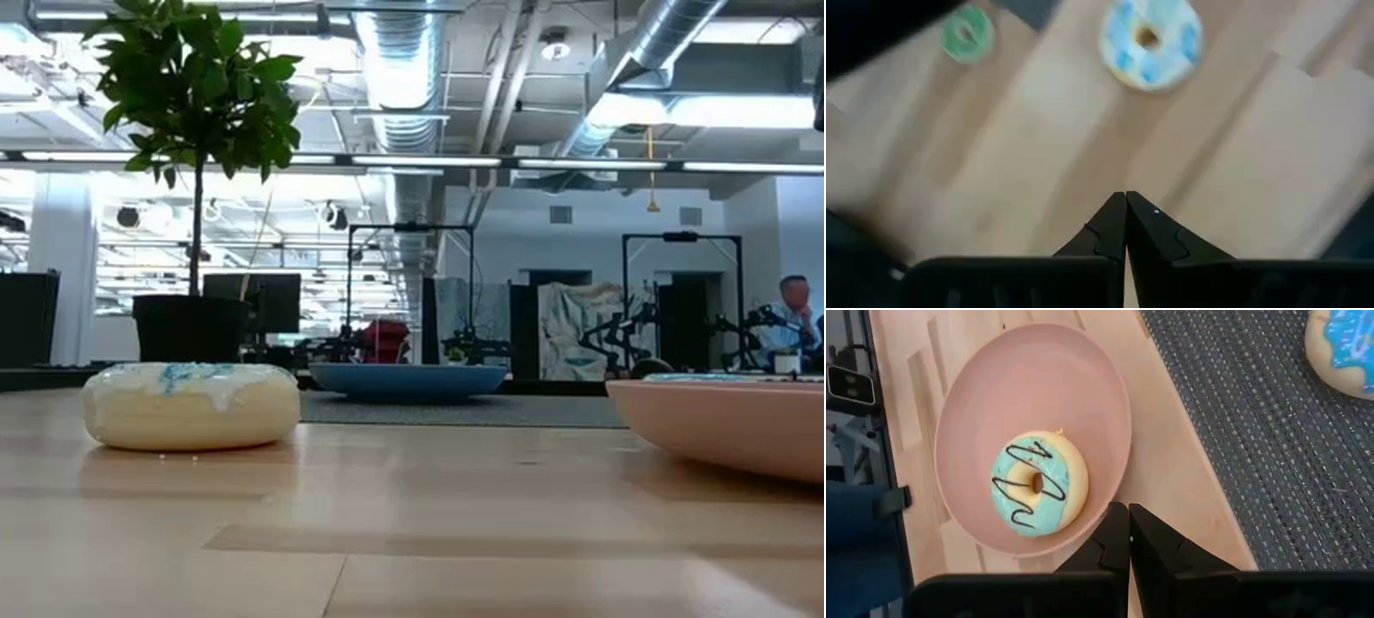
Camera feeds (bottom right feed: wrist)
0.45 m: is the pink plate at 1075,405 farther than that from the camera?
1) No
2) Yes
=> 1) No
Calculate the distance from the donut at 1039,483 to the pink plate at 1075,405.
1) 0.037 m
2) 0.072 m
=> 2) 0.072 m
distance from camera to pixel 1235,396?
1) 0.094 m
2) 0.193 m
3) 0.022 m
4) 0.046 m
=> 2) 0.193 m
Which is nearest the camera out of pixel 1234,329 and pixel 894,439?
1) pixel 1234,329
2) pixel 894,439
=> 1) pixel 1234,329
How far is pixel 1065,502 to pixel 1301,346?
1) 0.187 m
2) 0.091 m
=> 1) 0.187 m
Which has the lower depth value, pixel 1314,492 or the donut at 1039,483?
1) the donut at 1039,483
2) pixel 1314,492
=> 2) pixel 1314,492
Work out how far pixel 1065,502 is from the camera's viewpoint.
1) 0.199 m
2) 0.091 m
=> 1) 0.199 m
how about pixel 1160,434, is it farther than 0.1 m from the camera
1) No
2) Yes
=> 2) Yes
